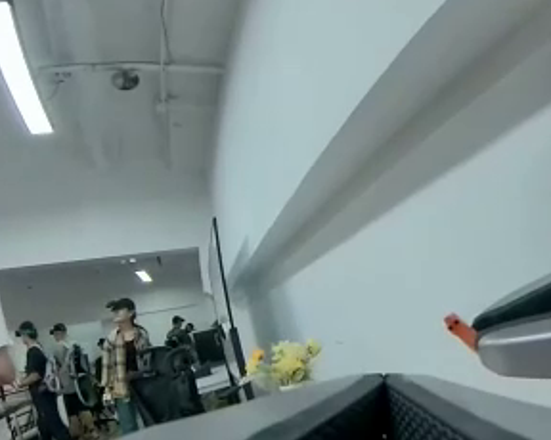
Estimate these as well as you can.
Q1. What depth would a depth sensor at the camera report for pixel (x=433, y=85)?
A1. approx. 0.470m

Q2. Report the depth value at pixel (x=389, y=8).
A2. approx. 0.410m

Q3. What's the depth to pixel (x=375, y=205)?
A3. approx. 0.751m

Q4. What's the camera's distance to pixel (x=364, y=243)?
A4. approx. 0.821m

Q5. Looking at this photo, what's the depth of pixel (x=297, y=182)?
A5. approx. 0.838m

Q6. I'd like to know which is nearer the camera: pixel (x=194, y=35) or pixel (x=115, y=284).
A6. pixel (x=194, y=35)

